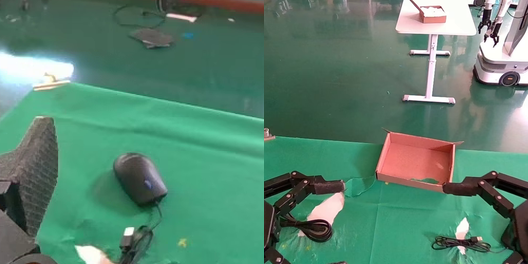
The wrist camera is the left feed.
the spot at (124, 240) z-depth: 64.5 centimetres.
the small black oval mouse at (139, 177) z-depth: 70.8 centimetres.
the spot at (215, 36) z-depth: 297.1 centimetres.
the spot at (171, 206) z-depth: 69.5 centimetres.
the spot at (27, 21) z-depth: 318.8 centimetres.
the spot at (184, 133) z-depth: 83.8 centimetres.
